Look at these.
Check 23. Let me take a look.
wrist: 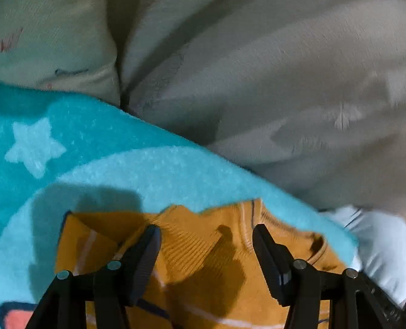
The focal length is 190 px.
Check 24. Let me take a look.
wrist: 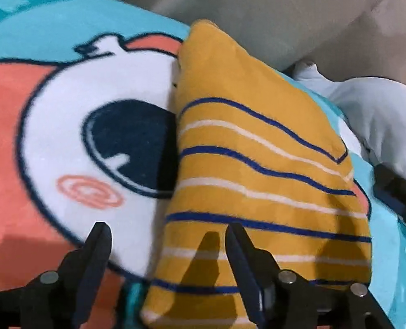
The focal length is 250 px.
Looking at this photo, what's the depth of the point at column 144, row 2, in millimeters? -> Roughly 316 millimeters.
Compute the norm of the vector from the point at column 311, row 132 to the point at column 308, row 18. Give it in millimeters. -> Roughly 207 millimeters.
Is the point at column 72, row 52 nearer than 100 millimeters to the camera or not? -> Nope.
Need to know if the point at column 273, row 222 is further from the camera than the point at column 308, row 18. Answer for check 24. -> Nope.
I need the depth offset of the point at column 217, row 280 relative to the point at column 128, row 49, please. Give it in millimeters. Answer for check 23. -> Roughly -27 millimeters.
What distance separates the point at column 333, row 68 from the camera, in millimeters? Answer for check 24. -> Roughly 397 millimeters.
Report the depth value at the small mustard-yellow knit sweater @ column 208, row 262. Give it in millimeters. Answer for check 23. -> Roughly 121 millimeters.
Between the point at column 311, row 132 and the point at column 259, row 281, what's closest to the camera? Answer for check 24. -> The point at column 259, row 281.
